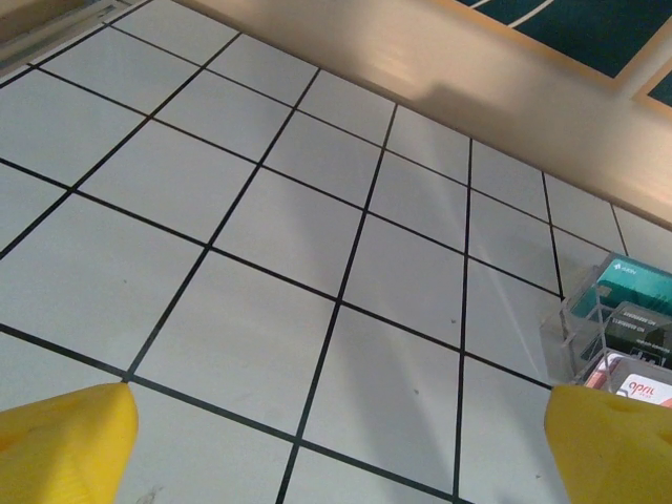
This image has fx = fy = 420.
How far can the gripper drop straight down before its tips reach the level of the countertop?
15 centimeters
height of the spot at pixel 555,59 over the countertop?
10 centimeters
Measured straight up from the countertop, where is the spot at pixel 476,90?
4 centimeters
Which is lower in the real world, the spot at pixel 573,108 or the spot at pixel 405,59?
the spot at pixel 405,59
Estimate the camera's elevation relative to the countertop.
24 centimeters
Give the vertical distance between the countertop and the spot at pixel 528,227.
0 centimeters
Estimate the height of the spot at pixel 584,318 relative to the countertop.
4 centimeters
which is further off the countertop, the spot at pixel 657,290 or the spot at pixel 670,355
the spot at pixel 657,290
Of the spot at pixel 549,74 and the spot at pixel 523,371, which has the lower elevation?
the spot at pixel 523,371
